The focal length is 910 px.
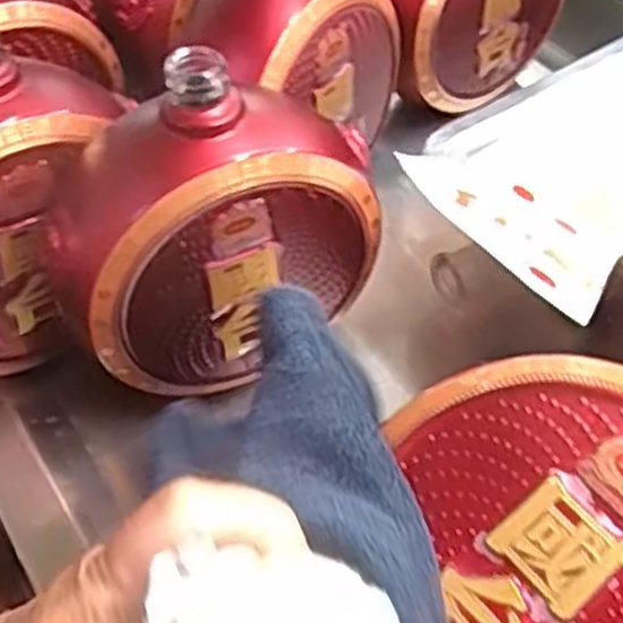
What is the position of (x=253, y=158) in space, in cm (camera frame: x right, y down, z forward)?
(-2.2, -5.7, 34.0)

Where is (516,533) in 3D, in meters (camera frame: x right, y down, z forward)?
(0.057, 0.061, 0.248)

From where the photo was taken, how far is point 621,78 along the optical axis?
19.29 inches

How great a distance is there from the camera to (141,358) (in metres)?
0.383

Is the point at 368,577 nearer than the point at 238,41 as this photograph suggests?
Yes

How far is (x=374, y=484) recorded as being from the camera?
25.7cm

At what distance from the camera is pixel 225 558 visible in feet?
0.698

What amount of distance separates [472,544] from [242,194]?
6.23 inches

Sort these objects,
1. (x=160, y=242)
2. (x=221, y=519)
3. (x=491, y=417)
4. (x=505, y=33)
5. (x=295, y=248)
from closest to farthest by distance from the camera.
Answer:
(x=221, y=519) < (x=491, y=417) < (x=160, y=242) < (x=295, y=248) < (x=505, y=33)

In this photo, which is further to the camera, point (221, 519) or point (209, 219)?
point (209, 219)

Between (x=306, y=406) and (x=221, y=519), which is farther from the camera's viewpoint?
(x=306, y=406)

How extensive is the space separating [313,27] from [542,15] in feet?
0.664

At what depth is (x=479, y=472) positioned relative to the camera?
0.855ft

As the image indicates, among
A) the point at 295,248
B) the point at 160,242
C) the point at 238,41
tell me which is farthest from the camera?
the point at 238,41

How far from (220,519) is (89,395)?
245mm

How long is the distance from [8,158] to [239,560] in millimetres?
208

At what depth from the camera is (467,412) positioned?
0.886ft

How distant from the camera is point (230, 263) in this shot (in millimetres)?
364

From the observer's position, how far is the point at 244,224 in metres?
0.352

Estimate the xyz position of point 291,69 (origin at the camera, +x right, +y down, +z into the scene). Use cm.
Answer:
(-0.9, -11.0, 41.0)

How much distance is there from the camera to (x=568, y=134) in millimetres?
464

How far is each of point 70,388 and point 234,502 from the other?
24.0 cm
